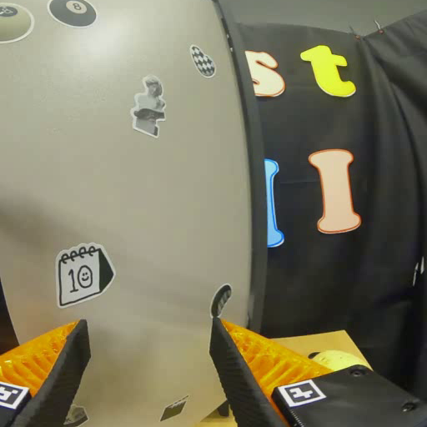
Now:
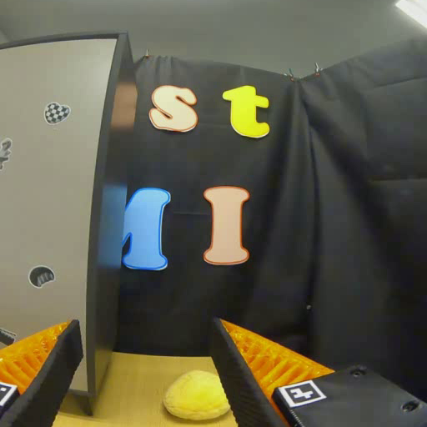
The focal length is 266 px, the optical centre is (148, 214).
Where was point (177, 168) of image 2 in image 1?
[277, 135]
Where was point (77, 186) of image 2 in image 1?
[230, 160]
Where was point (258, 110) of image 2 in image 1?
[339, 69]
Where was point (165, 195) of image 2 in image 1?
[273, 165]
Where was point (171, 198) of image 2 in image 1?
[279, 168]
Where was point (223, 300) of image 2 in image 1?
[336, 273]
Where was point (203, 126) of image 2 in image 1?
[292, 89]
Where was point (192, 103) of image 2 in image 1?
[273, 67]
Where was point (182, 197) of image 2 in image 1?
[288, 165]
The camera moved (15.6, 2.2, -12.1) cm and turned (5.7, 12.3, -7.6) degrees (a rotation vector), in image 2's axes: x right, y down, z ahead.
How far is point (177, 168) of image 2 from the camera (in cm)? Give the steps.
Same point in image 1: (277, 135)
Lens distortion: too large to triangulate
Estimated depth ≈ 95.0 cm
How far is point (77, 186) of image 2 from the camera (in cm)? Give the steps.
Same point in image 1: (230, 160)
Lens distortion: too large to triangulate
Estimated depth ≈ 43.1 cm
